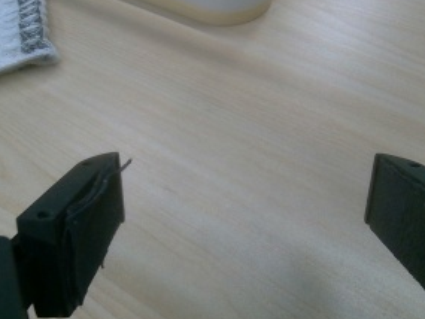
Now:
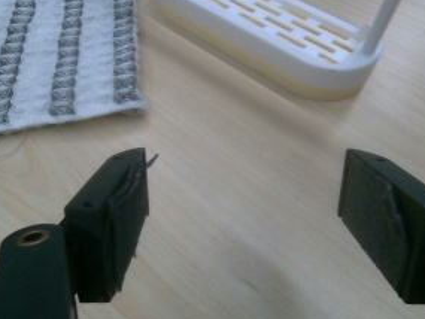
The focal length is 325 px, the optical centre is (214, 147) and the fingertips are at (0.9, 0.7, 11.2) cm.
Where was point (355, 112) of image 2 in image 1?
[264, 31]
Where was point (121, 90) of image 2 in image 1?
[28, 41]
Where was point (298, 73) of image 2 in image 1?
[198, 0]
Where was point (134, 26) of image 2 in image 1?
out of view
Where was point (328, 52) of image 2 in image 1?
out of view
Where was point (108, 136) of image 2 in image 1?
[23, 87]
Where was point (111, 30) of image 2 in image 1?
out of view
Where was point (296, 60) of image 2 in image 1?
out of view
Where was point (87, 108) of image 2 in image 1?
out of view
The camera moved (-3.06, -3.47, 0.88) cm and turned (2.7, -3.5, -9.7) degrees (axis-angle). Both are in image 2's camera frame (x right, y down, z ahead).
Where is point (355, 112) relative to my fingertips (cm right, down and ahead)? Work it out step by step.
Match in image 1: (264, 31)
Lens distortion: small
Without the rotation = (264, 31) rotated by (-2.7, 3.5, 9.7) degrees = (301, 58)
Shift in x = 301 - 355 = -54 px
Pixels from centre = 301 - 214 = 87 px
Depth = (focal length * move right - pixels from centre * move ahead) / shift = (325 * (-3.06) - 87 * 0.88) / (-54) = (-994.5 - 76.56) / (-54) = -1071.06 / (-54) = 19.8 cm
Right of the camera = (x - centre x) * depth / focal length = (355 - 214) * 19.8 / 325 = 8.6 cm
Down from the camera = (y - centre y) * depth / focal length = (112 - 147) * 19.8 / 325 = -2.1 cm
Offset = (right, down, depth) - fingertips = (8.6, -2.1, 19.8) - (0.9, 0.7, 11.2) = (7.7, -2.8, 8.6) cm
Would the fingertips close on that exact spot? no
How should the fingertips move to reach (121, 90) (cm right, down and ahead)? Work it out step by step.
Match in image 1: (28, 41)
Lens distortion: small
Without the rotation = (28, 41) rotated by (-2.7, 3.5, 9.7) degrees = (74, 34)
Shift in y = 34 - 90 = -56 px
Pixels from centre = 34 - 147 = -113 px
Depth = (focal length * move down - pixels from centre * move ahead) / shift = (325 * (-3.47) - (-113) * 0.88) / (-56) = (-1127.75 - (-99.44)) / (-56) = -1028.31 / (-56) = 18.4 cm
Right of the camera = (x - centre x) * depth / focal length = (121 - 214) * 18.4 / 325 = -5.3 cm
Down from the camera = (y - centre y) * depth / focal length = (90 - 147) * 18.4 / 325 = -3.2 cm
Offset = (right, down, depth) - fingertips = (-5.3, -3.2, 18.4) - (0.9, 0.7, 11.2) = (-6.2, -3.9, 7.2) cm
Would the fingertips close on that exact spot? no
